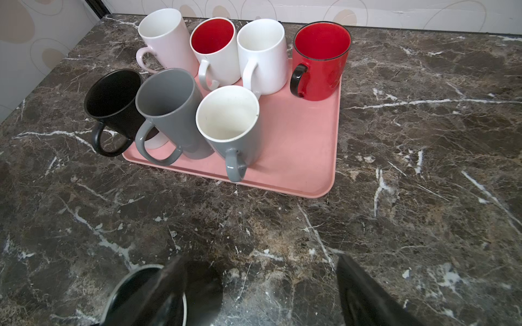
Measure the sideways offset of the red mug near (323, 40) from the jaws.
(1) 4.4 in right
(2) 4.4 in left
Answer: 1
distance from fingertips to the handle near (147, 126)?
(1) 5.1 in
(2) 8.6 in
Answer: 2
How far the fingers are from the pink tray near (294, 166)?
(1) 8.3 in
(2) 17.2 in
Answer: 1
In the approach direction, what's the distance between the fingertips and the red mug near (323, 40)?
(1) 5.1 in
(2) 7.8 in
(3) 11.9 in
(4) 3.3 in
Answer: 3
I'm the arm. In my wrist camera, how far is the red mug near (323, 40) above or below where I'm pointing?
(1) 4.7 in down
(2) 4.7 in up
Answer: 2
